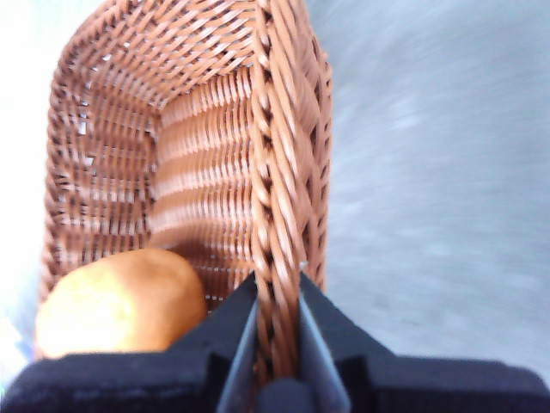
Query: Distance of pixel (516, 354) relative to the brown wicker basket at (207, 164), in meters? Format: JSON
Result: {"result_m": 0.243}
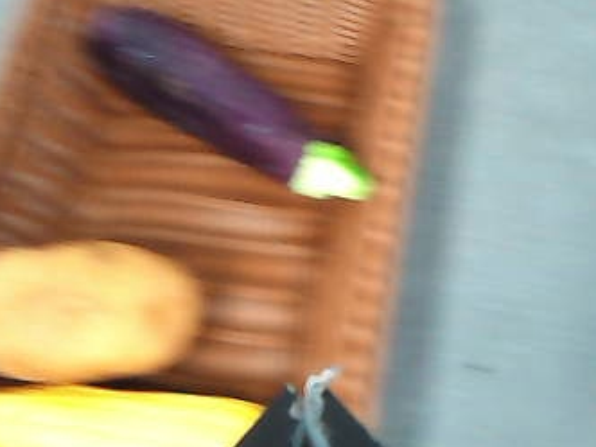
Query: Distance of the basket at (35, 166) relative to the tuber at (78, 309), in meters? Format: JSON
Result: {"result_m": 0.099}
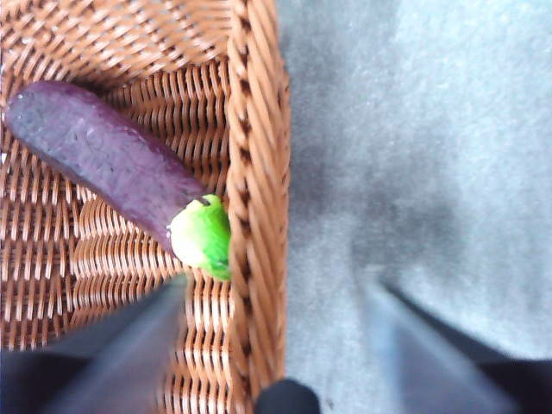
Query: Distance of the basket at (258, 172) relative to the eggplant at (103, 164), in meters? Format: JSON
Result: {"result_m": 0.087}
